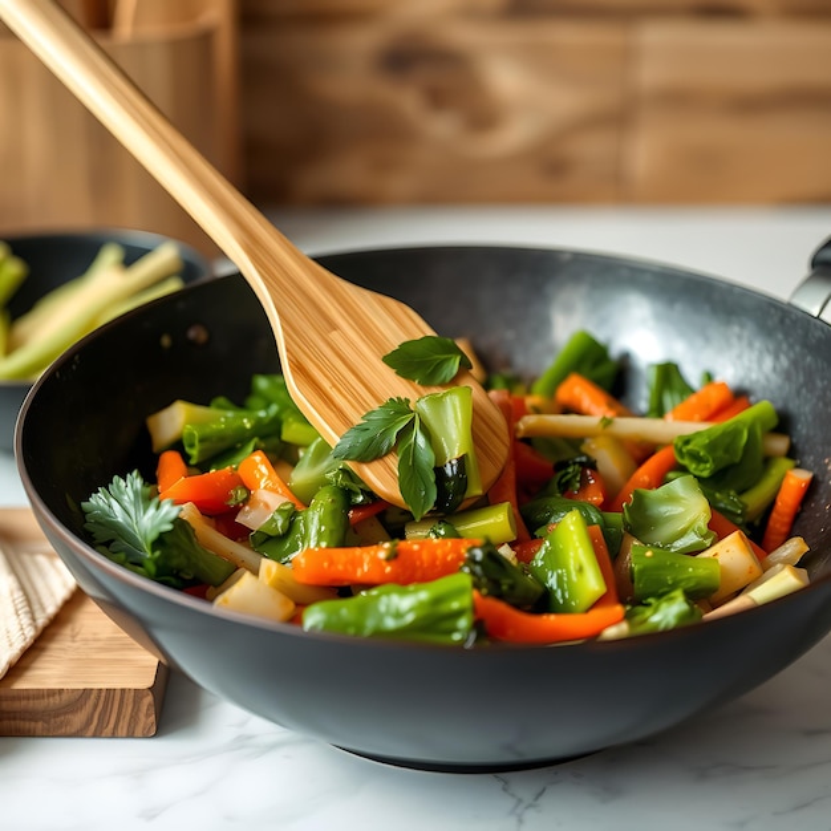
Distance of the chopped green vegetable near x=401, y=612 from the lens?

602 mm.

Say the depth of the celery stick near x=60, y=296.

974 mm.

Check whether the distance from the camera to the cabbage piece near x=671, y=517 exceeds 400 mm.

Yep.

Report the depth value at the carrot stick near x=382, y=562.

647 mm.

